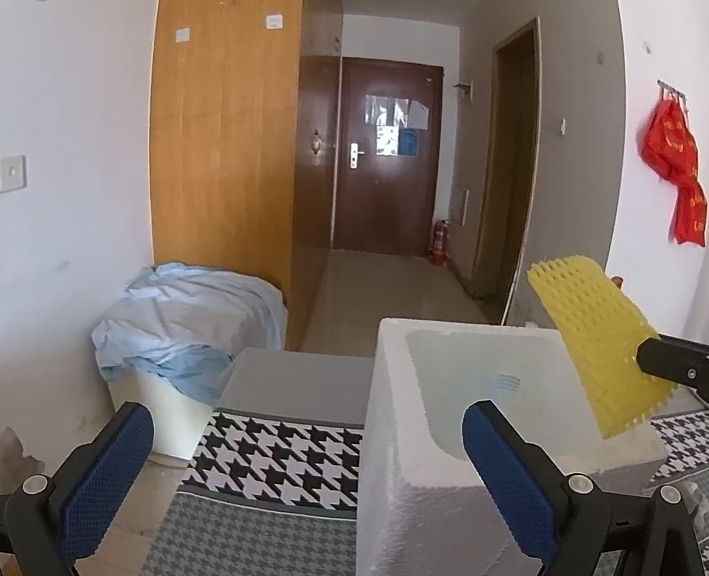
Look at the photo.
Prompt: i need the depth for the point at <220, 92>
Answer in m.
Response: Roughly 1.175 metres.

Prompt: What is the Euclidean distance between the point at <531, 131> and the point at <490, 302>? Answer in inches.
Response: 52.9 inches or so.

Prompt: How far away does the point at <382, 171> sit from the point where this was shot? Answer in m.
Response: 3.694 metres, roughly.

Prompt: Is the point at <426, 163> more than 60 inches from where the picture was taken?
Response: Yes

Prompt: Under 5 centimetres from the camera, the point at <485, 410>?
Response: No

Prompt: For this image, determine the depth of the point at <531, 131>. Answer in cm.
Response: Its depth is about 208.3 centimetres.

